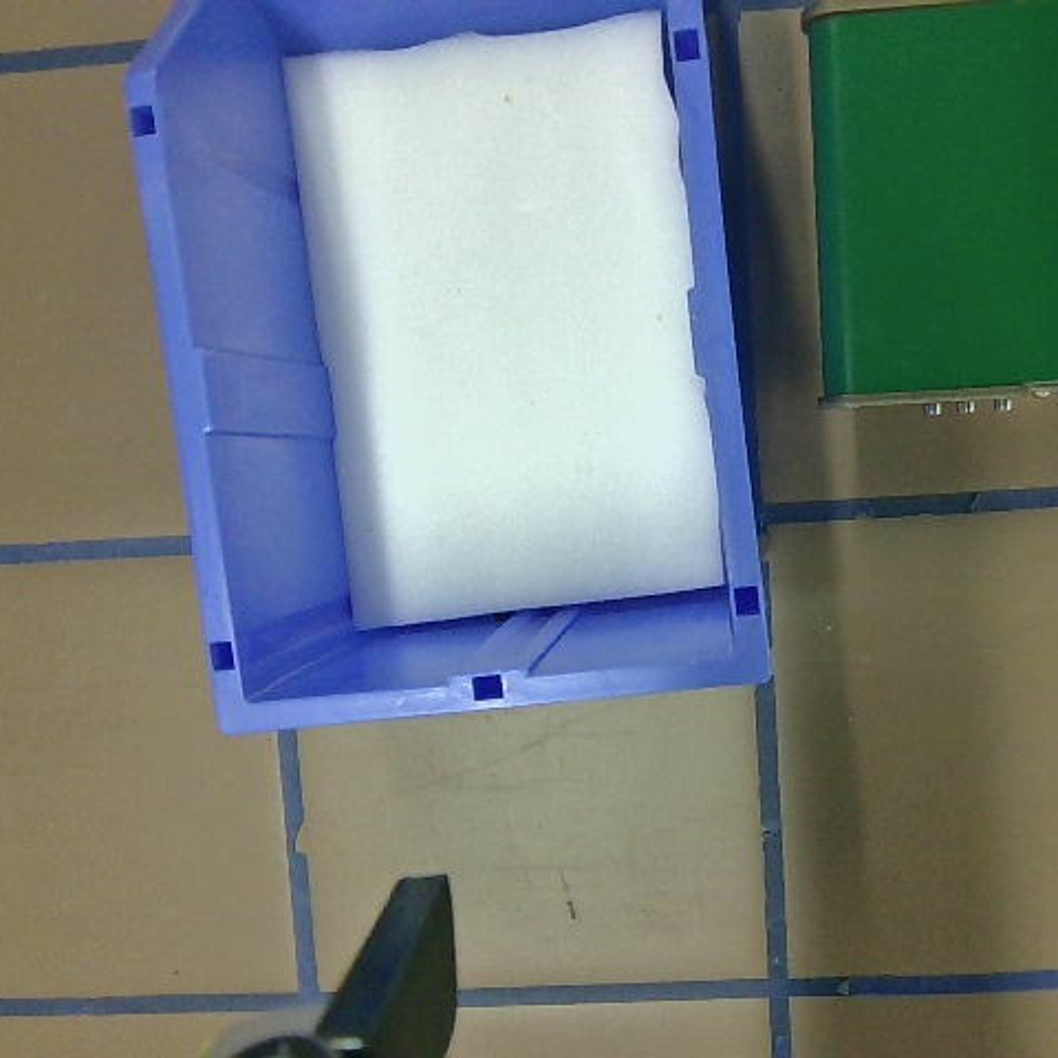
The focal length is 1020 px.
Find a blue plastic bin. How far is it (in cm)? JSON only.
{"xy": [292, 662], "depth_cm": 41.3}
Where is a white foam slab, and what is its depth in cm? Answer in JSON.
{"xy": [492, 197], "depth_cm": 45.4}
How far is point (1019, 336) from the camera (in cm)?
40.9
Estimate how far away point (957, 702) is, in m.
0.50
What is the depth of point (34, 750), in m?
0.53
